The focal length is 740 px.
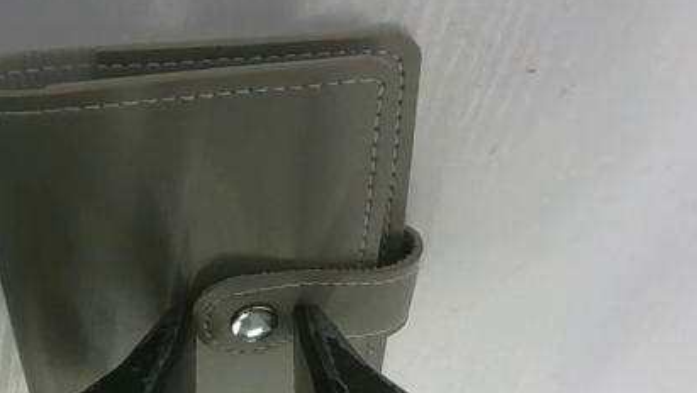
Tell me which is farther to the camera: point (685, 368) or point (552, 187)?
point (685, 368)

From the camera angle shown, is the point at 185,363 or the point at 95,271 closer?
the point at 185,363

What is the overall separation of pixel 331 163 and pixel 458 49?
0.110 ft

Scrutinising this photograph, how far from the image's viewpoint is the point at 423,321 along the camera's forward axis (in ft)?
0.583

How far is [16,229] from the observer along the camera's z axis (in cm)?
12.2

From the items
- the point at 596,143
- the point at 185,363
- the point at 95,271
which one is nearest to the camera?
the point at 185,363

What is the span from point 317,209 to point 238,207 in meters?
0.015

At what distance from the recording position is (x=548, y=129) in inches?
6.19

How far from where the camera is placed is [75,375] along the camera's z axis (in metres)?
0.139

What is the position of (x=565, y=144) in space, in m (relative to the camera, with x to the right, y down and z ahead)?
(0.044, -0.010, 0.160)

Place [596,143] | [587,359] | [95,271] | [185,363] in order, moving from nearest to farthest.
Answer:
[185,363] < [95,271] < [596,143] < [587,359]

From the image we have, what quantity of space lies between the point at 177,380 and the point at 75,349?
0.048 metres

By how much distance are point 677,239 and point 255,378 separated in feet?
0.348

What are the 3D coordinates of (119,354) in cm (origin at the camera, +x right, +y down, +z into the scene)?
(-4.5, 3.1, 13.9)

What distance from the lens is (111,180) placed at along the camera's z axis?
122 mm

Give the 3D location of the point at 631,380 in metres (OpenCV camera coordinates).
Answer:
(0.076, 0.051, 0.209)

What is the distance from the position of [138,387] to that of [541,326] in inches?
4.77

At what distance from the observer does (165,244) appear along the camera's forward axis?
0.130 m

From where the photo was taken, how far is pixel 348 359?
0.110 metres

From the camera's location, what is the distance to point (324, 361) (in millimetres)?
108

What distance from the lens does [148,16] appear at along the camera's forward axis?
123mm

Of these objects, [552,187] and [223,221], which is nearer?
[223,221]

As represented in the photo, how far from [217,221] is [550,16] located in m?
0.072
